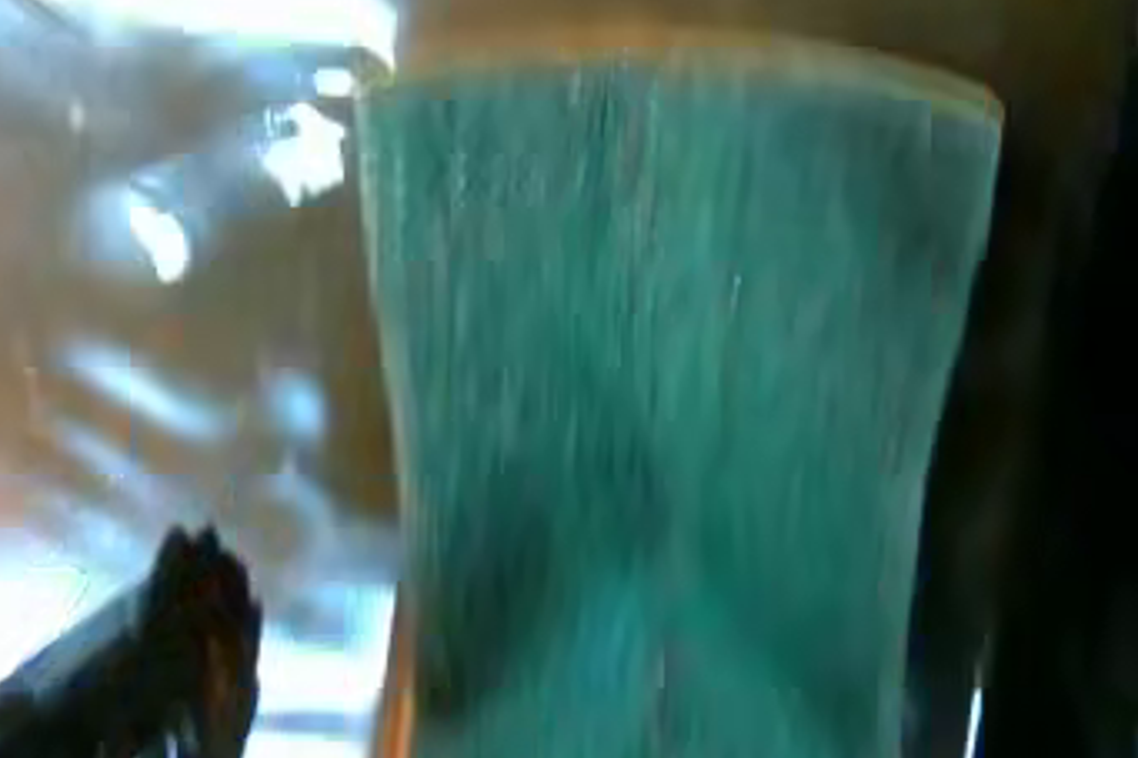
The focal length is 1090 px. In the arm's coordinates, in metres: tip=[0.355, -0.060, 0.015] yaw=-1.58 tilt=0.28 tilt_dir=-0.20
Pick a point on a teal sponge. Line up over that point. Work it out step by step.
Teal sponge: pixel (665, 422)
Where the gripper would land: (656, 574)
Error right in the image ≈ 0.000 m
Error up in the image ≈ 0.015 m
Image right, in the arm's axes = (cos(yaw), sin(yaw)) = (cos(-1.58), sin(-1.58)) = (-0.009, -1.000)
Image up, in the arm's axes = (-sin(yaw), cos(yaw)) = (1.000, -0.009)
Move = error right × image right + error up × image up = 0.000 × (-0.009, -1.000) + 0.015 × (1.000, -0.009) = (0.015, 0.000) m
Goal = tip + move = (0.355, -0.060) + (0.015, 0.000) = (0.370, -0.060) m
Distance to move = √(0.015² + 0.000²) = 0.015 m
Lined up to begin with (within 0.02 m)? 0.015 < 0.02, so yes
